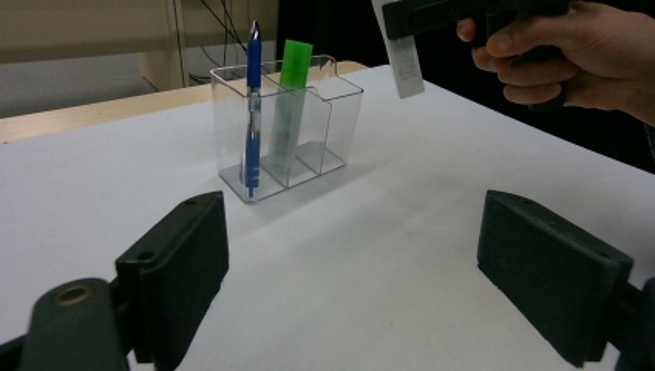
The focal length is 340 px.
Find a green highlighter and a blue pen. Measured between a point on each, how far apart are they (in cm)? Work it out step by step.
Green highlighter: at (288, 119), depth ≈ 26.5 cm
Blue pen: at (251, 176), depth ≈ 27.9 cm
Gap in the image plane ≈ 5.5 cm
Depth gap = 27.9 − 26.5 = 1.4 cm
Total distance = √(gap in the image plane² + depth gap²) = √(5.5² + 1.4²) = 5.7 cm
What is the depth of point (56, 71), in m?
1.96
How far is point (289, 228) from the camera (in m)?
0.28
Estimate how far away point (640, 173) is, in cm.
44.7
